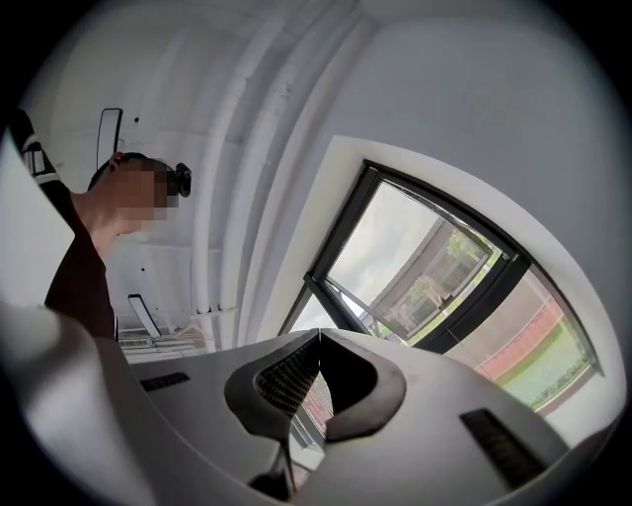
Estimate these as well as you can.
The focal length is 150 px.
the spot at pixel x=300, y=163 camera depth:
31.1 inches
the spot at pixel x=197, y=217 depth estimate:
26.1 inches
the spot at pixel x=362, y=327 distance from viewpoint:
34.2 inches
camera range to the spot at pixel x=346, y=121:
20.9 inches
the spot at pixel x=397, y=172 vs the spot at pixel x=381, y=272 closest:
the spot at pixel x=397, y=172
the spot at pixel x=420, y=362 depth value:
2.1 inches
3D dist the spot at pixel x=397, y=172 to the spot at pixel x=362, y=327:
35.6 inches
